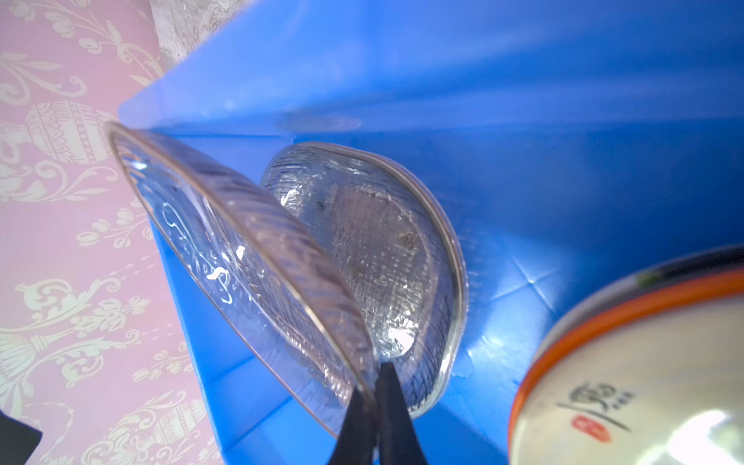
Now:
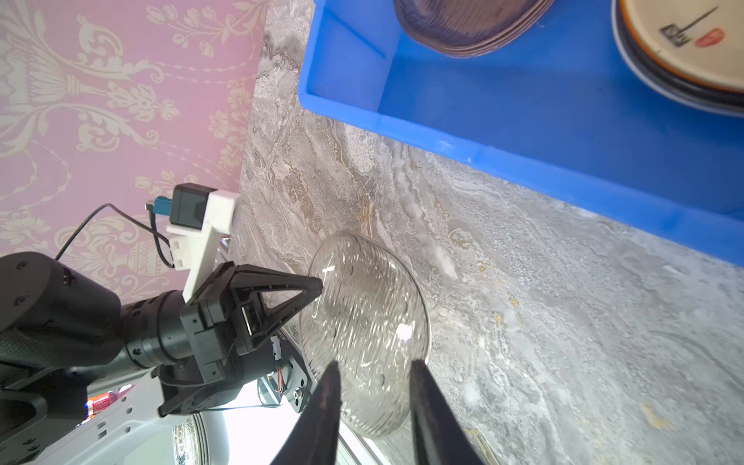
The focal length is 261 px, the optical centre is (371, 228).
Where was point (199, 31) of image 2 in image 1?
[136, 223]
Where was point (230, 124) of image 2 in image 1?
hidden
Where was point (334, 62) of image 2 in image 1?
[232, 380]
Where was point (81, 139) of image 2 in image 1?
[67, 378]
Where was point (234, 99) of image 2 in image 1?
hidden
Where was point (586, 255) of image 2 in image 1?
out of view
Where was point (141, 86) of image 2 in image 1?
[102, 303]
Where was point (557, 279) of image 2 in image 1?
out of view
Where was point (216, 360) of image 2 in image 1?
out of view
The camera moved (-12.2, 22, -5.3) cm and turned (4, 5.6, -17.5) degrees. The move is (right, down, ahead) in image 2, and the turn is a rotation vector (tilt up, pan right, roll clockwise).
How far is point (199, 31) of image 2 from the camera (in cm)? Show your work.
In image 1: (136, 223)
Lens distortion: small, but non-square pixels can throw off triangulation
Depth ~ 46.3 cm
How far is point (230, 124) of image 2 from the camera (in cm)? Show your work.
In image 1: hidden, so can't triangulate
Depth ~ 55.4 cm
